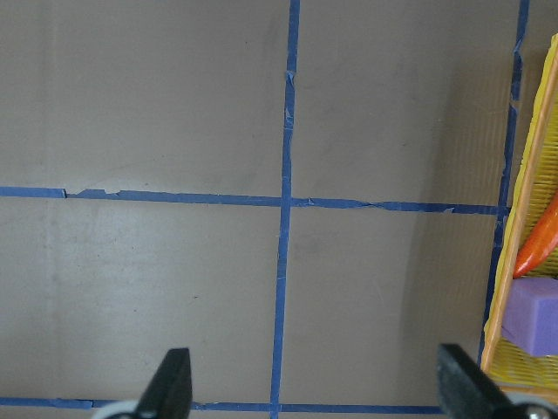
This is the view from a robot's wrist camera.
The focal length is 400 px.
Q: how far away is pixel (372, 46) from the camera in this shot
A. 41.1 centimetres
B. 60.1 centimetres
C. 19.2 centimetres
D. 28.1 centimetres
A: A
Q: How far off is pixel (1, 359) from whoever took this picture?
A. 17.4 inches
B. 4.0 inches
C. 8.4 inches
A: A
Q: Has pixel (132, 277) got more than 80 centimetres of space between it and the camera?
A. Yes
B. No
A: B
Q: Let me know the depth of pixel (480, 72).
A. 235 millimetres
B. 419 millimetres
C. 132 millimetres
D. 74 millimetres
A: B
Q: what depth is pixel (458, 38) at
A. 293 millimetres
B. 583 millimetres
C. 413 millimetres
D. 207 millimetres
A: C
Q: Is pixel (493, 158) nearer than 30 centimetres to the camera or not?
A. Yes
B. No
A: B
